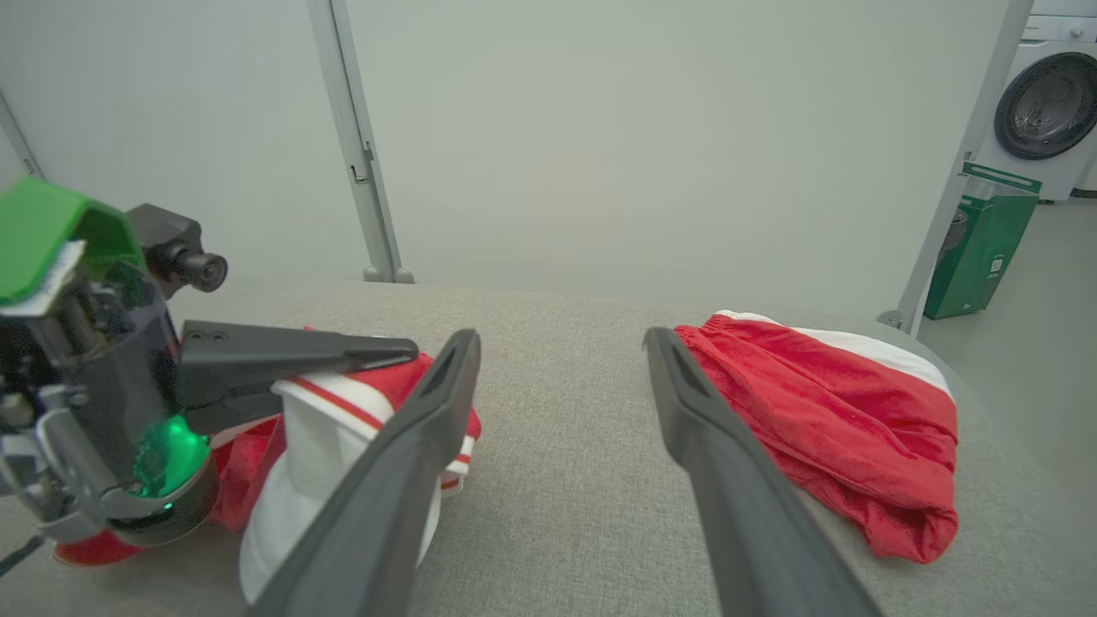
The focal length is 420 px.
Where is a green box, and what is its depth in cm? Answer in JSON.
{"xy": [976, 244], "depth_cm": 101.9}
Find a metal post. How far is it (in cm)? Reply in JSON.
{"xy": [356, 146], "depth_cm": 75.4}
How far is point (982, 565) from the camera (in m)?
0.21
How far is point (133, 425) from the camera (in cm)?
11.8
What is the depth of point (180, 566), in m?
0.23
